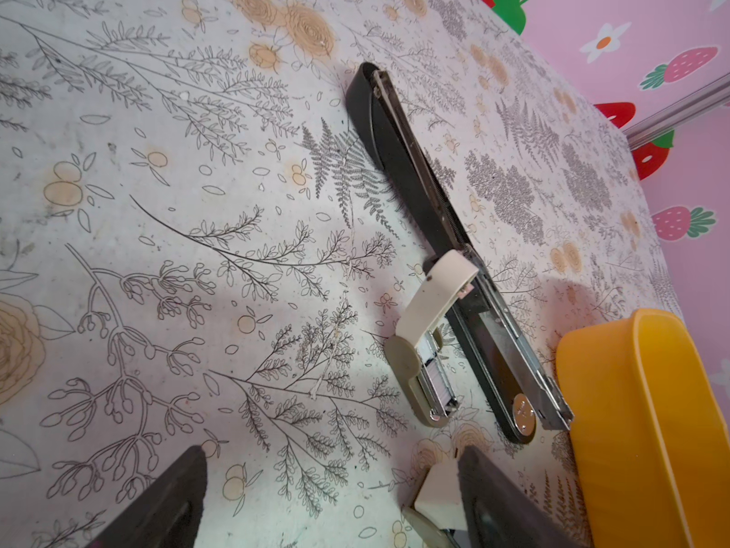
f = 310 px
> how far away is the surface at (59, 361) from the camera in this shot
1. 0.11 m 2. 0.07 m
1
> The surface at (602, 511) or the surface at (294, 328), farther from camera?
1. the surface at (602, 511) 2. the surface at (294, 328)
1
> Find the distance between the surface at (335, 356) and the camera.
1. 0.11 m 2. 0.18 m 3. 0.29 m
2
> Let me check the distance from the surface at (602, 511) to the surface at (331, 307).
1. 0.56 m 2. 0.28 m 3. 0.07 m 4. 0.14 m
2
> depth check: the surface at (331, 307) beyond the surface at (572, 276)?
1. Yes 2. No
2
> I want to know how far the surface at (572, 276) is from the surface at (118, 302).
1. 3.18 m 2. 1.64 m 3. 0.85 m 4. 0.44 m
4
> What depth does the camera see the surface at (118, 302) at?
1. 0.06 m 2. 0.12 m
2
